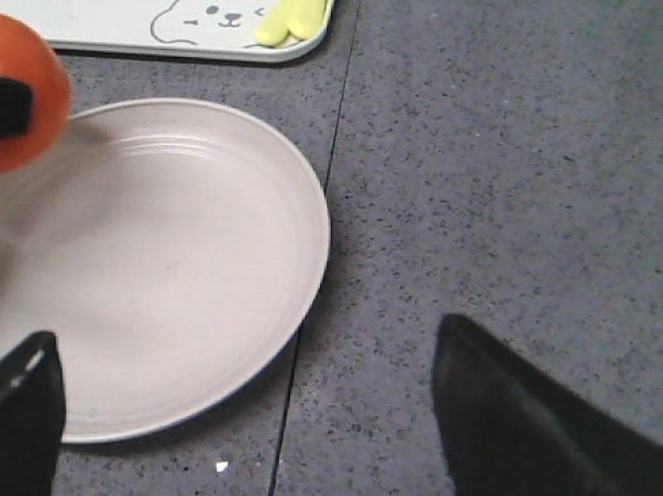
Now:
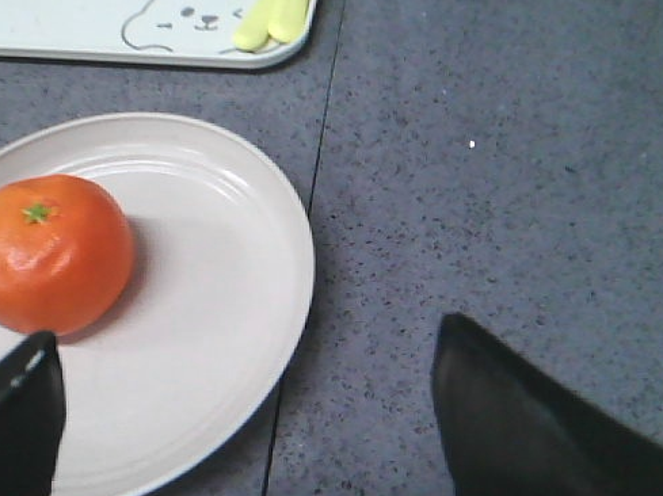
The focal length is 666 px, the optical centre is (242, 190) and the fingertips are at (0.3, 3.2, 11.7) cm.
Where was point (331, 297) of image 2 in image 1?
[344, 267]
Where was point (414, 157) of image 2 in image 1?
[423, 145]
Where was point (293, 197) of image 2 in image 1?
[311, 179]
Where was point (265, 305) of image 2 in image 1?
[283, 273]
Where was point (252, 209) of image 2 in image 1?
[273, 189]
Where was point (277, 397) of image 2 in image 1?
[293, 352]
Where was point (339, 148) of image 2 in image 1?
[353, 136]
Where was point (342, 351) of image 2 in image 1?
[353, 314]
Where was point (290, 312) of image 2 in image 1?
[305, 282]
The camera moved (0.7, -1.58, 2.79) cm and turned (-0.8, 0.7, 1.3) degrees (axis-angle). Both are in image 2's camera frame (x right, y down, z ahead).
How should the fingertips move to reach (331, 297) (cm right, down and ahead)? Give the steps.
In image 1: (344, 267)
Lens distortion: small
Corrected for the turn = (344, 267) rotated by (0.8, -0.7, -1.3) degrees = (337, 255)
Parallax in y = 255 - 297 = -42 px
Pixels from centre = 255 - 190 = 65 px
Depth = (focal length * move down - pixels from centre * move ahead) / parallax = (666 * (-1.58) - 65 * 2.79) / (-42) = (-1052.28 - 181.35) / (-42) = -1233.63 / (-42) = 29.4 cm
Right of the camera = (x - centre x) * depth / focal length = (331 - 242) * 29.4 / 666 = 3.9 cm
Down from the camera = (y - centre y) * depth / focal length = (297 - 190) * 29.4 / 666 = 4.7 cm
From the fingertips = (right, down, depth) - fingertips = (3.9, 4.7, 29.4) - (0.3, 3.2, 11.7) = (3.6, 1.5, 17.7) cm
Would closing now pinch that exact spot? no
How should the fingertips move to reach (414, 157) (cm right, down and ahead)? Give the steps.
In image 1: (423, 145)
Lens distortion: small
Corrected for the turn = (423, 145) rotated by (0.8, -0.7, -1.3) degrees = (413, 132)
Parallax in y = 132 - 157 = -25 px
Pixels from centre = 132 - 190 = -58 px
Depth = (focal length * move down - pixels from centre * move ahead) / parallax = (666 * (-1.58) - (-58) * 2.79) / (-25) = (-1052.28 - (-161.82)) / (-25) = -890.46 / (-25) = 35.6 cm
Right of the camera = (x - centre x) * depth / focal length = (414 - 242) * 35.6 / 666 = 9.2 cm
Down from the camera = (y - centre y) * depth / focal length = (157 - 190) * 35.6 / 666 = -1.8 cm
From the fingertips = (right, down, depth) - fingertips = (9.2, -1.8, 35.6) - (0.3, 3.2, 11.7) = (8.9, -5.0, 23.9) cm
Would closing now pinch that exact spot? no
